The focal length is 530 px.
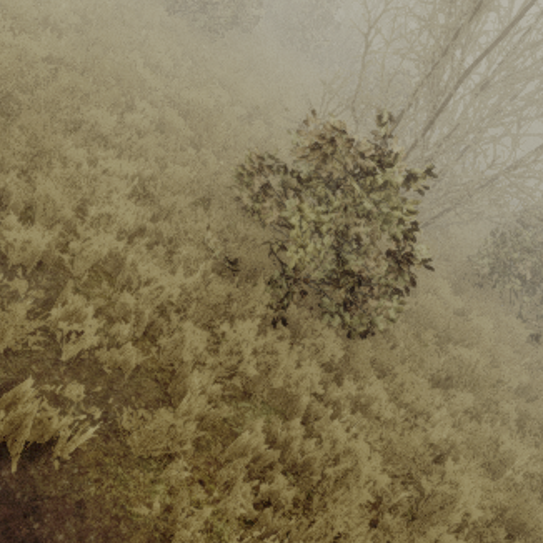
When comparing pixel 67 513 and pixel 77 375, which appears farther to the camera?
pixel 77 375

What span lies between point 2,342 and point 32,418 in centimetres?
83

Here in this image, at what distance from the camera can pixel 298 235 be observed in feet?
17.5

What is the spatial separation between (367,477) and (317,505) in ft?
2.86

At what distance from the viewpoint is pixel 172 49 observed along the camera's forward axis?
10985 mm

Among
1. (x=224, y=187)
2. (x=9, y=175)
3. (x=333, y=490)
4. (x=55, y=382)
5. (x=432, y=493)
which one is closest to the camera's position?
(x=55, y=382)

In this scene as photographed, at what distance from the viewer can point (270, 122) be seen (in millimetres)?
11978

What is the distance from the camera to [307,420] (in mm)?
5795

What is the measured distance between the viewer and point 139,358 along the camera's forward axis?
4922mm

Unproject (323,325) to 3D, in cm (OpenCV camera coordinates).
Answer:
(63, 58, 634)

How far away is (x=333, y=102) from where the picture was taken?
1814 cm

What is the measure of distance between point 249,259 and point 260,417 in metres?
1.78

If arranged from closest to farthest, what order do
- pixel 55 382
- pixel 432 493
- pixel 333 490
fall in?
pixel 55 382
pixel 333 490
pixel 432 493

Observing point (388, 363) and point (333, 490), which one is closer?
point (333, 490)

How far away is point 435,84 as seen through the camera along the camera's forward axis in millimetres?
7809

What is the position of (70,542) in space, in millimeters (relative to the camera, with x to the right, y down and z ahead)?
(-1228, 1634, 3763)

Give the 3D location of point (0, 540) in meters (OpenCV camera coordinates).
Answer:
(-1.56, 1.52, 3.55)

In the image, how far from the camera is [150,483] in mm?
4344

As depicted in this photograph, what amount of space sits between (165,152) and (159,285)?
2.80 meters

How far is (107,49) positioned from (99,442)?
7944 mm

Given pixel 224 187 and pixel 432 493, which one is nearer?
pixel 432 493

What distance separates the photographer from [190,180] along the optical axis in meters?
6.97

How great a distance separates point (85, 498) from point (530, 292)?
11.8 m
